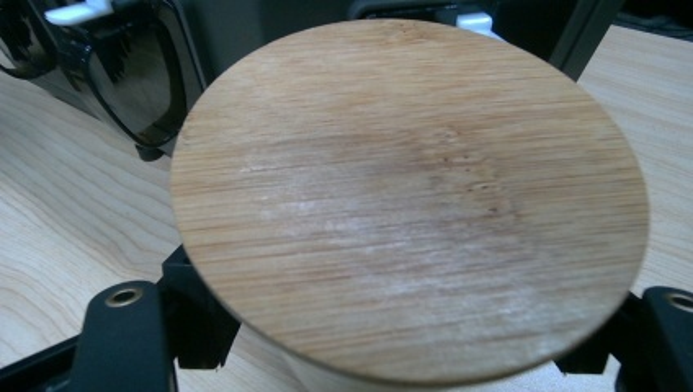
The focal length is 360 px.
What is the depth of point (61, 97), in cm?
27.2
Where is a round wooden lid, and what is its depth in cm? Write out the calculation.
Pixel: (409, 196)
Opposite edges: (177, 144), (640, 260)
Apparent size = √((640 − 177)² + (260 − 144)²) = 477 px
True size ≈ 8.8 cm
Distance from the camera = focal length × true size / apparent size = 360 × 8.8 / 477 = 6.6 cm
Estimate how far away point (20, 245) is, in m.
0.201
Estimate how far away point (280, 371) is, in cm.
16.2
